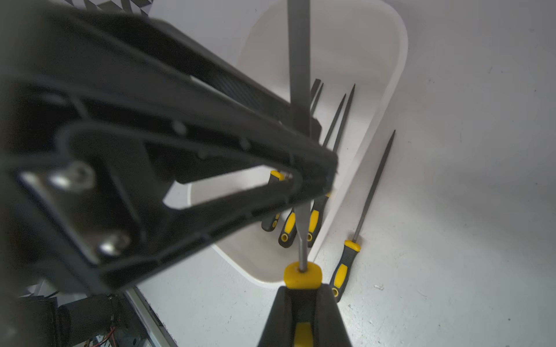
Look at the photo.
how far away is the spot at pixel (368, 241) from the camera in this shot
[inches] Number only.
7.7

What's the z-distance of the spot at pixel (269, 269) from the camera? [inches] Number only.
7.2

Work out how far the spot at pixel (404, 247) is from the camera's viewpoint. [inches] Number only.
7.3

Which one is more distant from the lens: the spot at pixel (146, 300) or the spot at pixel (348, 93)?
spot at pixel (146, 300)

Find out if the spot at pixel (256, 51) is farther than 7 in from the camera
yep

